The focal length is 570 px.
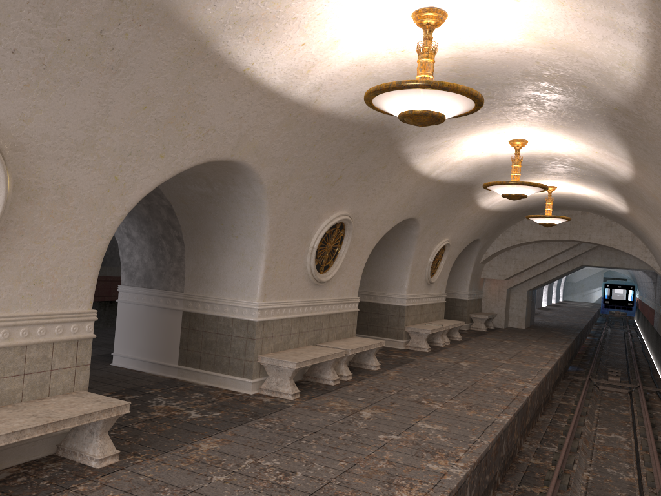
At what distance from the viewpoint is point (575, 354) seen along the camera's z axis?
21563 mm

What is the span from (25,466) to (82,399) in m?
0.65

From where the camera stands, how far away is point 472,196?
12821 mm

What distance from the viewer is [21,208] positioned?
4434 mm

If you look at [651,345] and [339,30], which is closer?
[339,30]

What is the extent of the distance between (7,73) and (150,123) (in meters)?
1.31

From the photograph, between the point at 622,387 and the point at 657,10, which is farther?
the point at 622,387

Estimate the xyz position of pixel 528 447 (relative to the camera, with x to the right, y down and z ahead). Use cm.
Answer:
(334, 337, 966)

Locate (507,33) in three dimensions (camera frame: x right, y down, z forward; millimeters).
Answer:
(1554, -1883, 5038)

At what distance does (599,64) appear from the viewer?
16.2 feet

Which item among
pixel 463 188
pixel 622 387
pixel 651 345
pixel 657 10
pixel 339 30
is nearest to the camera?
pixel 657 10

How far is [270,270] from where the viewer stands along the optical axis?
7.83 m

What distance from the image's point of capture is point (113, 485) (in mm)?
4405

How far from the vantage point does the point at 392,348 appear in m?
12.9

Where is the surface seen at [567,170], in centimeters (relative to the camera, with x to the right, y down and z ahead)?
(460, -150, 1114)

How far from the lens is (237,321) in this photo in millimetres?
7809

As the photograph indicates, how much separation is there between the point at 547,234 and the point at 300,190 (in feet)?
41.3

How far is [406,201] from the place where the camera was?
1060 centimetres

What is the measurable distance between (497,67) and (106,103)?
12.7 feet

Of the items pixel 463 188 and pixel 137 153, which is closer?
pixel 137 153

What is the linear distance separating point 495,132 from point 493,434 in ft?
14.6

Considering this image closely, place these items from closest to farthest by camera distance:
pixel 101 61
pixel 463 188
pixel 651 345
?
pixel 101 61 → pixel 463 188 → pixel 651 345

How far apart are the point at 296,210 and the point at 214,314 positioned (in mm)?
1839
